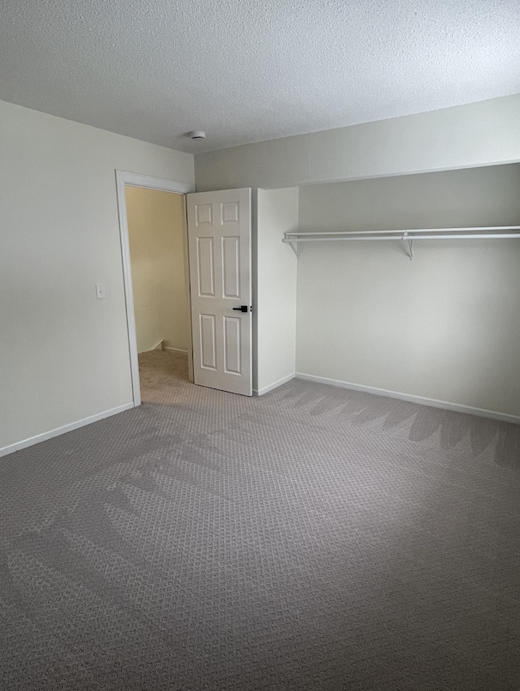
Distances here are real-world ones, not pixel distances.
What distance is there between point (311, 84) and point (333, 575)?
2656 millimetres

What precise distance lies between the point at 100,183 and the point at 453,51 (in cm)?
262

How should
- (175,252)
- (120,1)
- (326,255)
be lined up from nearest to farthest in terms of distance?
(120,1)
(326,255)
(175,252)

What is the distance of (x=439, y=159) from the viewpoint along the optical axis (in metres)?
2.74

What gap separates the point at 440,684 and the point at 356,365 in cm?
302

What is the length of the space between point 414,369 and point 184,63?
313 centimetres

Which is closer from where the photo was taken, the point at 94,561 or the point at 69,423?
the point at 94,561

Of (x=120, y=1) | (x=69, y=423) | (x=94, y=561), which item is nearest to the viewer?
(x=120, y=1)

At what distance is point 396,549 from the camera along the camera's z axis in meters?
2.01

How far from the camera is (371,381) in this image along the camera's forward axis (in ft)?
13.6

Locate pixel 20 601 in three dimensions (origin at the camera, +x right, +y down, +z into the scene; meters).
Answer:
(-1.04, 1.11, 1.71)

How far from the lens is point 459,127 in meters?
2.63

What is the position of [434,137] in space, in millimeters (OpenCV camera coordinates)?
(1218, -1451, 2731)

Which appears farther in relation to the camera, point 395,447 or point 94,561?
point 395,447

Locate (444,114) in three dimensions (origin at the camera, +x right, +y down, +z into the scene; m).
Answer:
(1.26, -1.58, 2.68)

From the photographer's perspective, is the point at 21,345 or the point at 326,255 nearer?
the point at 21,345

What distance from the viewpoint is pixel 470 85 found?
231 centimetres

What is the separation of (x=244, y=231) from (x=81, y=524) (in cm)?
270

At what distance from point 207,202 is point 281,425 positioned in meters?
2.27

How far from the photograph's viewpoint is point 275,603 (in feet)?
5.59

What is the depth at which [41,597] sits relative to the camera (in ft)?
5.67

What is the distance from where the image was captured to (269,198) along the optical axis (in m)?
3.80

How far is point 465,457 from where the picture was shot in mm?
2865
